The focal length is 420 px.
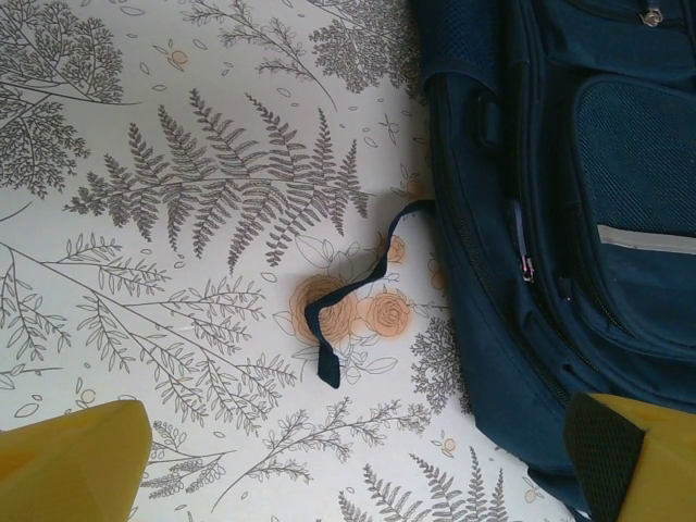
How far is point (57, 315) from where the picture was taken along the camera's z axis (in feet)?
0.637

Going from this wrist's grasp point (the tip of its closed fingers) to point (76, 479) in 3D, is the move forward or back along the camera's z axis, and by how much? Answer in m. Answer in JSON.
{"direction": "back", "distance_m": 0.023}

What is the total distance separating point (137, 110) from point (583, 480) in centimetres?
24.1

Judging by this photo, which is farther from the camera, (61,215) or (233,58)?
(233,58)

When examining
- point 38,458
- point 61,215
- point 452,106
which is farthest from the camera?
point 452,106

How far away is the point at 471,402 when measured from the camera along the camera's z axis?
260 mm

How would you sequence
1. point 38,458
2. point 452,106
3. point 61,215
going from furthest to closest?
1. point 452,106
2. point 61,215
3. point 38,458

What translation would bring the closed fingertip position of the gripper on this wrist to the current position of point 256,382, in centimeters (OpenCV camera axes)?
(-5.2, 2.9, 12.9)

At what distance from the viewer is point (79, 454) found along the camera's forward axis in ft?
0.235

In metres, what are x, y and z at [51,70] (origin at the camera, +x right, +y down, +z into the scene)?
(-0.147, -0.094, 0.206)

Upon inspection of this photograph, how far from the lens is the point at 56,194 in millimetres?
200

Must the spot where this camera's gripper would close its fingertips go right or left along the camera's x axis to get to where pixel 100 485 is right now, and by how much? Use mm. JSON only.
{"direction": "left", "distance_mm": 48}

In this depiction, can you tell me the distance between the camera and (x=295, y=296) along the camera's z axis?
23.7 centimetres

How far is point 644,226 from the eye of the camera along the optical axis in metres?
0.225

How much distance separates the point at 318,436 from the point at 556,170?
19.3 centimetres

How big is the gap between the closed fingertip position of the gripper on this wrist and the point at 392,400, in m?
0.165

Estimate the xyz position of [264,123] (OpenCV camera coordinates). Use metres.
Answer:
(-0.050, -0.080, 0.243)

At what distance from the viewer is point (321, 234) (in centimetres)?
24.7

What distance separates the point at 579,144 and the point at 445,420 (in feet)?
0.578

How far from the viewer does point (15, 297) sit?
0.621 feet

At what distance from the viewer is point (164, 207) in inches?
8.56

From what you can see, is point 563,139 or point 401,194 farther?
point 401,194

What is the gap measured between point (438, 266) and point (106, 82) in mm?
214

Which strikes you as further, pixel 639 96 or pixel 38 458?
pixel 639 96

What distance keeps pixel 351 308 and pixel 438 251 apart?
71mm

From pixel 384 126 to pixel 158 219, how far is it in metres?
0.148

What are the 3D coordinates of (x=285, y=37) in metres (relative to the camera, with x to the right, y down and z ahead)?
(-0.040, -0.136, 0.255)
